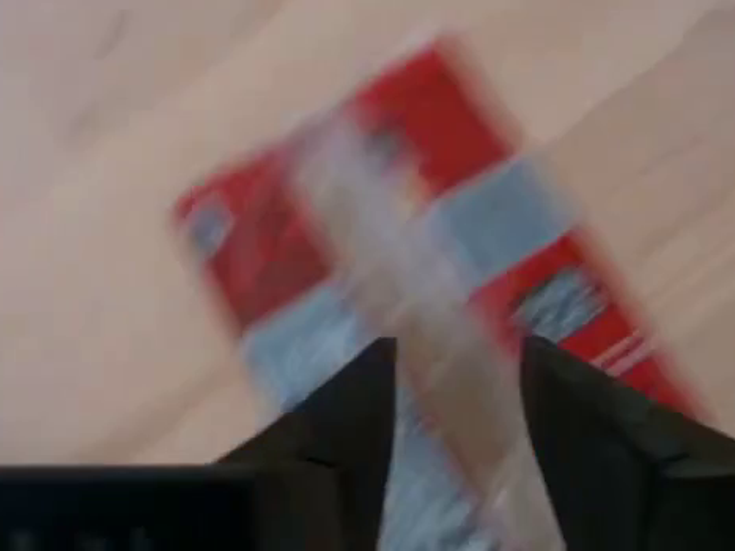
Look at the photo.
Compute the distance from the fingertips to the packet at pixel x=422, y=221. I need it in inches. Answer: Estimated at 2.3 in.
